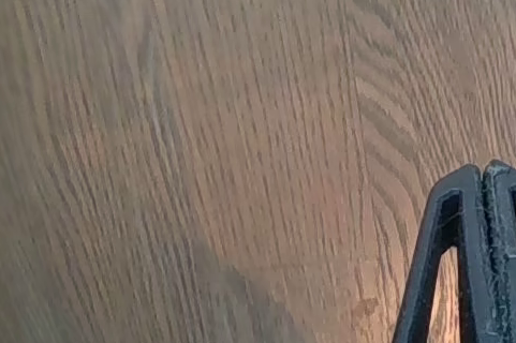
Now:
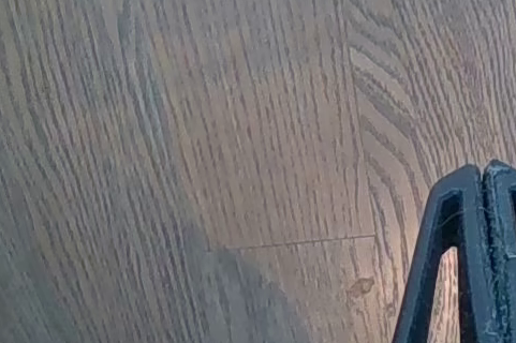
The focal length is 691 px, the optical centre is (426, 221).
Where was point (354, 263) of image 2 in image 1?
[358, 284]
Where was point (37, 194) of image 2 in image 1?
[55, 216]
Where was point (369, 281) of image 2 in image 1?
[373, 302]
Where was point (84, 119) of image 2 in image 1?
[102, 144]
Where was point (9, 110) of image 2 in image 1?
[32, 136]
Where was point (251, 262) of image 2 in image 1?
[259, 282]
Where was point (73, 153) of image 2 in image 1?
[91, 177]
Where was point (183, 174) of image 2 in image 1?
[196, 197]
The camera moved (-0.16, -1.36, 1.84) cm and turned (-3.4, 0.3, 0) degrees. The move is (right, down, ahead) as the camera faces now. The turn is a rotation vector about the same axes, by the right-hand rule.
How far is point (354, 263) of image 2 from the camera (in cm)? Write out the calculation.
Same point in image 1: (358, 284)
Lens distortion: small
With the camera's turn undone = (358, 284) rotated by (3.4, -0.3, 0) degrees = (355, 243)
Disparity in y = 243 - 263 = -20 px
Pixels from centre = 243 - 221 = 22 px
Depth = (focal length · move down - pixels from centre · move ahead) / disparity = (691 · (-1.36) - 22 · 1.84) / (-20) = (-939.76 - 40.48) / (-20) = -980.24 / (-20) = 49.0 cm
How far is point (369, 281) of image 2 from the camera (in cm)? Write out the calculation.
Same point in image 1: (373, 302)
Lens distortion: small
With the camera's turn undone = (373, 302) rotated by (3.4, -0.3, 0) degrees = (370, 261)
Disparity in y = 261 - 281 = -20 px
Pixels from centre = 261 - 221 = 40 px
Depth = (focal length · move down - pixels from centre · move ahead) / disparity = (691 · (-1.36) - 40 · 1.84) / (-20) = (-939.76 - 73.6) / (-20) = -1013.36 / (-20) = 50.7 cm
